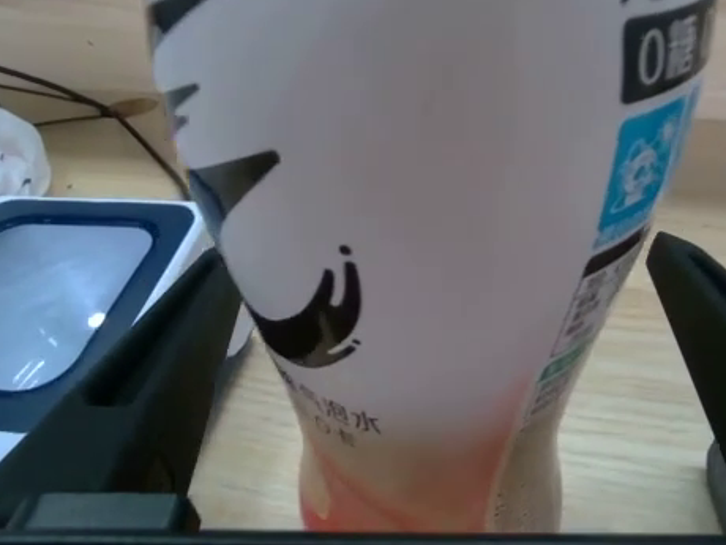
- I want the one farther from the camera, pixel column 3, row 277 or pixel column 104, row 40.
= pixel column 104, row 40
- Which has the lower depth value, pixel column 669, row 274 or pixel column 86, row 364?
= pixel column 669, row 274
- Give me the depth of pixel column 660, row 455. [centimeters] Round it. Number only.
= 17
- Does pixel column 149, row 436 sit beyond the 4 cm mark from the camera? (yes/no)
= yes
